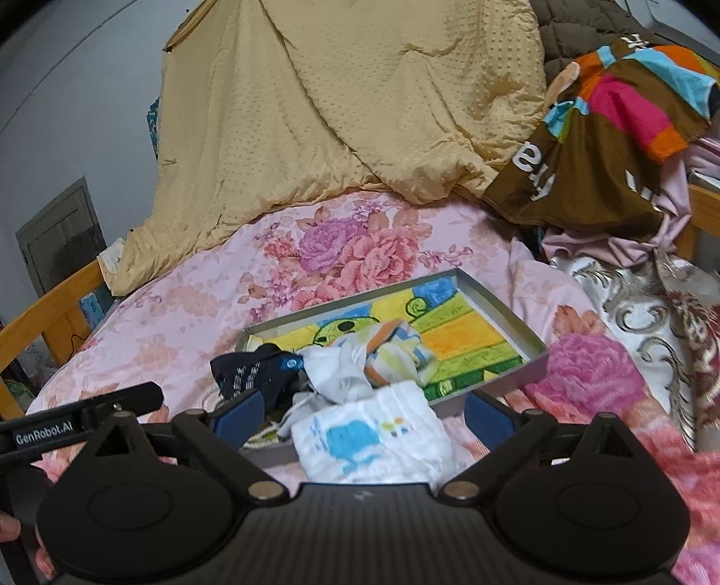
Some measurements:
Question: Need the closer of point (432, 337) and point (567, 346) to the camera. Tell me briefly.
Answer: Pretty sure it's point (567, 346).

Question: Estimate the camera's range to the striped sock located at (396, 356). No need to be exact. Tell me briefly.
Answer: It's 34 cm away.

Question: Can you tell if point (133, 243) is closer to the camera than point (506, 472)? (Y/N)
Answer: N

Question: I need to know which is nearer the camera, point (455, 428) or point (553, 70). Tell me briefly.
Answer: I'd say point (455, 428).

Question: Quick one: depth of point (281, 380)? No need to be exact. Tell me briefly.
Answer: Somewhere near 31 cm.

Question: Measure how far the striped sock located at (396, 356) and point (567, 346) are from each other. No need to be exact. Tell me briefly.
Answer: It comes to 19 cm.

